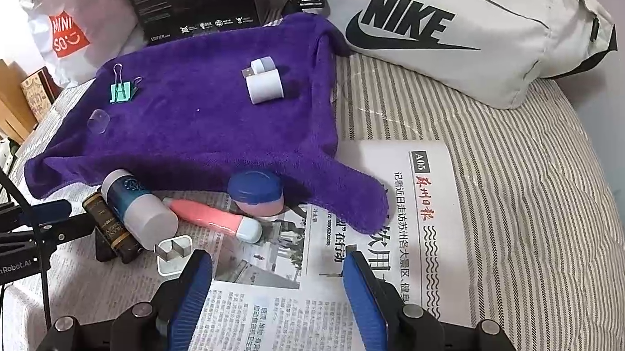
Look at the green binder clip. Is the teal bottle closer to the camera than that, or farther?
a) farther b) closer
=> b
To bring the white Nike bag seen at (444, 4) to the purple towel seen at (204, 122), should the robot move it toward the left or the right side of the image?
a) right b) left
=> b
to bring the white plug to the white roll, closer to camera or farther from camera?
a) farther b) closer
=> a
State whether the purple towel seen at (204, 122) lies to the right or left of the Miniso bag seen at (68, 27) as seen in the image.
a) right b) left
=> a
Horizontally in the photo, is the path from the white Nike bag seen at (444, 4) to the blue-lidded jar to the right or to the left?
a) left b) right
=> a
Work out the camera-relative left/right, up/down and forward/back move that takes the pink tube seen at (213, 218) to the spot where the blue-lidded jar seen at (255, 191) is.
a) right: 33 millimetres, then up: 20 millimetres, then back: 20 millimetres b) right: 33 millimetres, then down: 20 millimetres, then back: 20 millimetres c) left: 33 millimetres, then down: 20 millimetres, then back: 20 millimetres d) left: 33 millimetres, then up: 20 millimetres, then back: 20 millimetres
=> a
